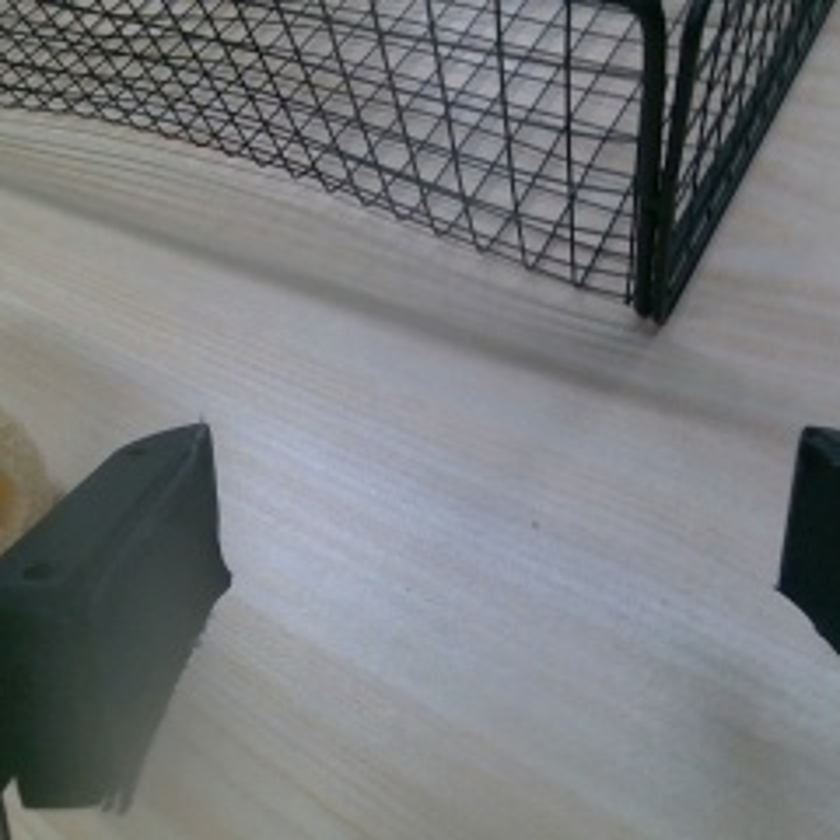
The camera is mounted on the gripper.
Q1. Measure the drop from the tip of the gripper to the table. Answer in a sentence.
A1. The tool tip's height over the table is 44 millimeters.

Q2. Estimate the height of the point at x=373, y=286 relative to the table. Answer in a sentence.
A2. Measured up from the table, the point at x=373, y=286 is at 0 millimeters.

